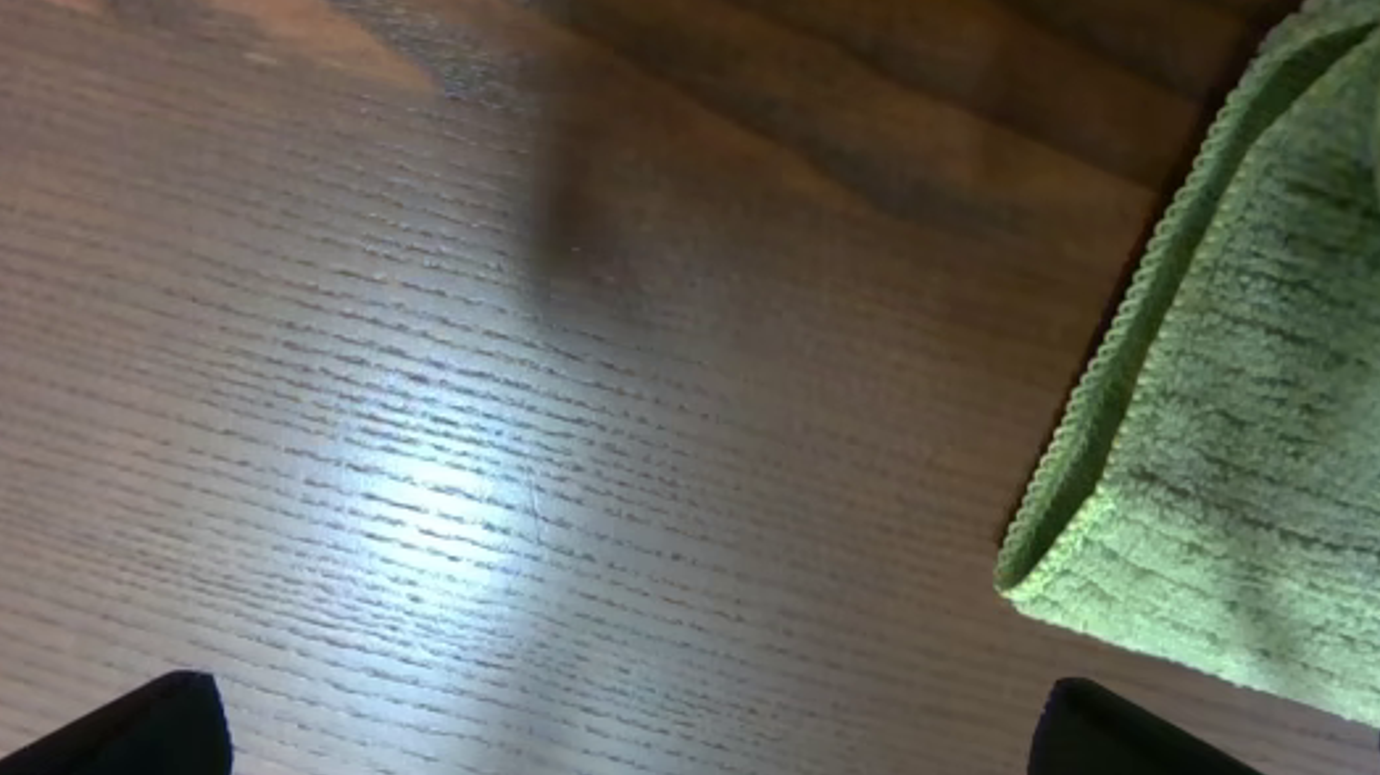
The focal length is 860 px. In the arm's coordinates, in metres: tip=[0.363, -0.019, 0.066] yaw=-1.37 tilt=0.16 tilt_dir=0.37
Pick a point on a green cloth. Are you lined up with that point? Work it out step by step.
Green cloth: at (1231, 536)
Going straight down, the gripper lands at: (626, 472)
Error right in the picture ≈ 0.108 m
Error up in the picture ≈ -0.003 m
Picture right, in the arm's axes = (cos(yaw), sin(yaw)) = (cos(-1.37), sin(-1.37)) = (0.199, -0.980)
Picture up, in the arm's axes = (-sin(yaw), cos(yaw)) = (0.980, 0.199)
Move = error right × picture right + error up × picture up = 0.108 × (0.199, -0.980) + (-0.003) × (0.980, 0.199) = (0.019, -0.106) m
Goal = tip + move = (0.363, -0.019) + (0.019, -0.106) = (0.382, -0.125) m
Length of the move = √(0.019² + (-0.106)²) = 0.108 m
Lined up (within 0.02 m)? 0.108 ≥ 0.02, so no
